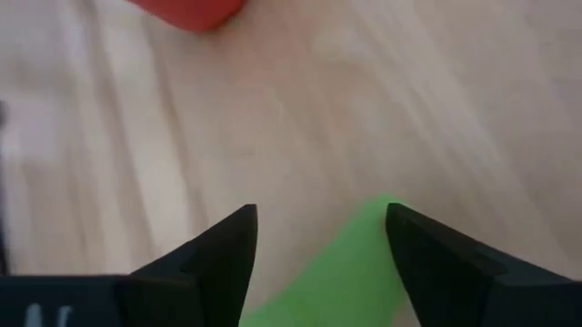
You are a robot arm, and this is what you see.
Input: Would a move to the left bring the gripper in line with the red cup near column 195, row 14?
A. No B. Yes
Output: B
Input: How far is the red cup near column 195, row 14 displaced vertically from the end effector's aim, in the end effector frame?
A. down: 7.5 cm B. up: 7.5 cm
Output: B
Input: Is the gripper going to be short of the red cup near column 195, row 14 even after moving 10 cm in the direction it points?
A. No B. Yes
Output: A
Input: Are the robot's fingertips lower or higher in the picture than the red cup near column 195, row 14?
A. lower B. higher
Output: A
